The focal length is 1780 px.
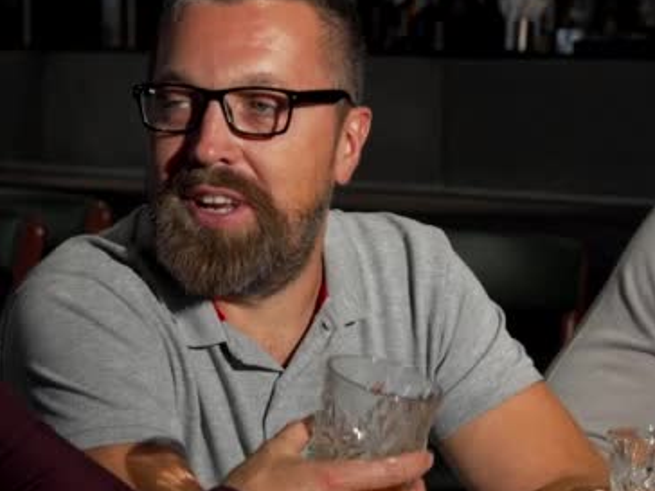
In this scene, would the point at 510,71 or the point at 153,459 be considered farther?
the point at 510,71

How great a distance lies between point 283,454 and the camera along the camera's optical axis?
1539 mm

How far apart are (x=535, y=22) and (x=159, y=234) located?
12.9ft

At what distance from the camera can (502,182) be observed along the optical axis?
4.88 m

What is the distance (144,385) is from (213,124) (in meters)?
0.29

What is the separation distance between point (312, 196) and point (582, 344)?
0.66m

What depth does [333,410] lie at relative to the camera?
148cm

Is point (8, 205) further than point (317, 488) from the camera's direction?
Yes

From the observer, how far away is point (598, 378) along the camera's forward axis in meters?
2.46

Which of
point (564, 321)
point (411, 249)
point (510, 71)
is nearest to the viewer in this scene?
point (411, 249)

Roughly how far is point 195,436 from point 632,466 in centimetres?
56

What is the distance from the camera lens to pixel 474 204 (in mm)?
4770

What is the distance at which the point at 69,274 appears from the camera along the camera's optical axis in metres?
1.97

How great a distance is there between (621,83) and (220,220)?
2.86 meters

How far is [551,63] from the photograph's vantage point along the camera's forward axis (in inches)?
187

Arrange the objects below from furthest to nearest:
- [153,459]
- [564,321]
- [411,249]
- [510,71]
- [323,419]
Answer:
[510,71] → [564,321] → [411,249] → [153,459] → [323,419]

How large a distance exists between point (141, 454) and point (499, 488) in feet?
1.56

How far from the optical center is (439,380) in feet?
6.89

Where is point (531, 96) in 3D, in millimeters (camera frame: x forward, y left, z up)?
(4804, -554, 405)

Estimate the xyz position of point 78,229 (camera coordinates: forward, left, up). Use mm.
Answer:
(3264, 455, 29)

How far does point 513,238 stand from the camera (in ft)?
9.34

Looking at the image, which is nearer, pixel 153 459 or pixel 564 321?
pixel 153 459

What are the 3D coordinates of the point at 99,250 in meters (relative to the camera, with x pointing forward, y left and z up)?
(2.00, 0.25, -0.01)
